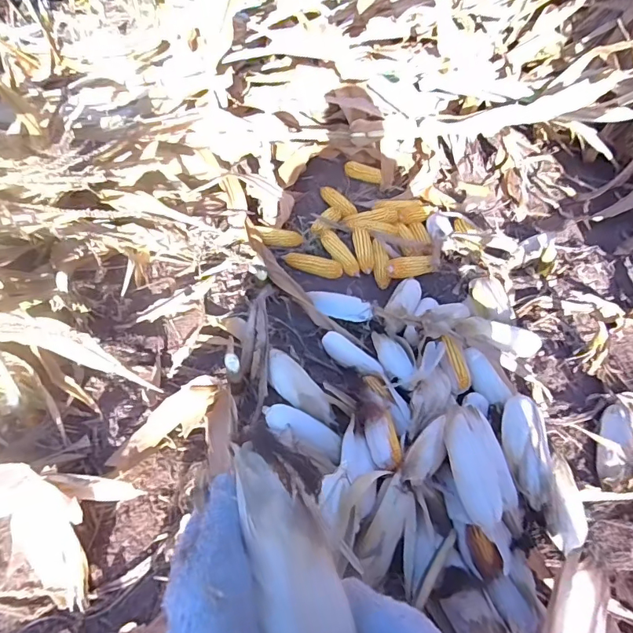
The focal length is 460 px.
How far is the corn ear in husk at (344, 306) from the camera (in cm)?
122.1
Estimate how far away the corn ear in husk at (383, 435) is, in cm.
88.1
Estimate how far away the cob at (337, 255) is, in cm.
135.4
